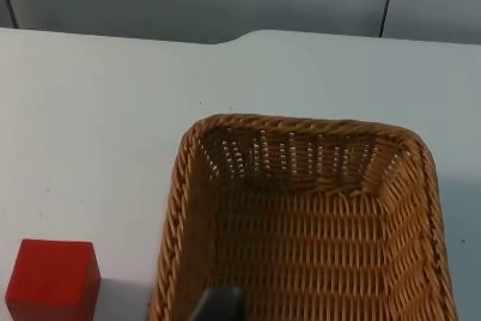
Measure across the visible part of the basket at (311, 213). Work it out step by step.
Physical span ≈ 20.0 cm
Opposite edges: (158, 262), (446, 262)
Span in pixels = 446 − 158 = 288 px
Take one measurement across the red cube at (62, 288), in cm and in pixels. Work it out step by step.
Physical span ≈ 6.6 cm
Opposite edges: (9, 286), (99, 290)
Span in pixels = √((99 − 9)² + (290 − 286)²) = 90 px
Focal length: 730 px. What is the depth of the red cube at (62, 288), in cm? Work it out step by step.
Distance = focal length × physical span ÷ span in pixels = 730 × 6.6 ÷ 90 = 53.5 cm
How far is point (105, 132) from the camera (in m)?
0.657
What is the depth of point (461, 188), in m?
0.636
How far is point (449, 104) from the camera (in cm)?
70.4
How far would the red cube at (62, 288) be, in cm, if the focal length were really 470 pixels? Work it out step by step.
Distance = focal length × physical span ÷ span in pixels = 470 × 6.6 ÷ 90 = 34.5 cm
